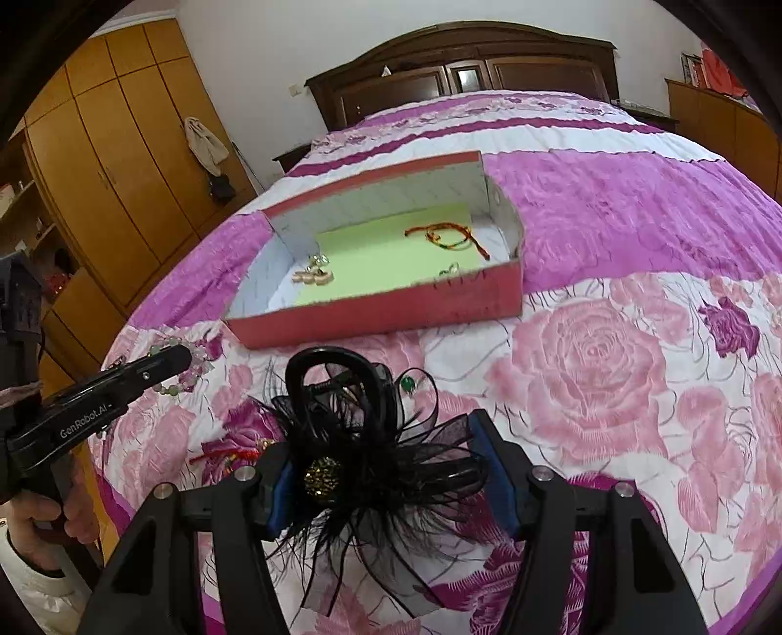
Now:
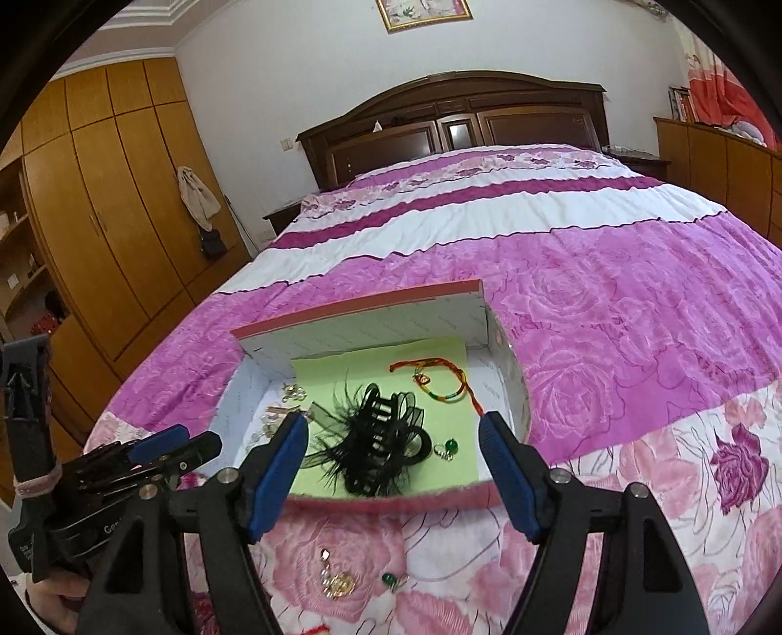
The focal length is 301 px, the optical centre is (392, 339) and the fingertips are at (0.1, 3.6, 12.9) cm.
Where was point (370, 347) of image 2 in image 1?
[387, 216]
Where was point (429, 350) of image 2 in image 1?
[439, 217]
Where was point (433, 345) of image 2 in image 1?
[442, 213]
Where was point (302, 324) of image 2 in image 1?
[330, 195]
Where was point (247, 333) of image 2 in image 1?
[277, 211]
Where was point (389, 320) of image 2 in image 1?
[405, 188]
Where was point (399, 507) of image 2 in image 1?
[415, 321]
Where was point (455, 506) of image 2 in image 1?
[466, 315]
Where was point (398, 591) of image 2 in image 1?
[418, 392]
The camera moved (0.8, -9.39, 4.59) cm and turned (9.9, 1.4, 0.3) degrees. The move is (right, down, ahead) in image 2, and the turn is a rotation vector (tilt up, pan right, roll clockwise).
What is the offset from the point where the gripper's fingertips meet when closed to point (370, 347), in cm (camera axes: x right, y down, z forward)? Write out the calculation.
Match in image 1: (387, 216)
Lens distortion: too large to triangulate
Depth ≈ 30.7 cm
Right of the camera = (x − centre x) × depth ÷ focal length = (370 − 392) × 30.7 ÷ 301 = -2.2 cm
Down from the camera = (y − centre y) × depth ÷ focal length = (347 − 339) × 30.7 ÷ 301 = 0.8 cm
Offset = (right, down, depth) − fingertips = (-2.2, 0.8, 30.7) − (0.1, 3.6, 12.9) = (-2.3, -2.8, 17.8) cm
Is that point where the fingertips would close? no
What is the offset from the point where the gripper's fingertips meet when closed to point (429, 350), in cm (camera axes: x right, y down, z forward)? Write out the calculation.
Match in image 1: (439, 217)
Lens distortion: too large to triangulate
Depth ≈ 29.4 cm
Right of the camera = (x − centre x) × depth ÷ focal length = (429 − 392) × 29.4 ÷ 301 = 3.6 cm
Down from the camera = (y − centre y) × depth ÷ focal length = (350 − 339) × 29.4 ÷ 301 = 1.1 cm
Offset = (right, down, depth) − fingertips = (3.6, 1.1, 29.4) − (0.1, 3.6, 12.9) = (3.5, -2.5, 16.5) cm
Is that point where the fingertips would close? no
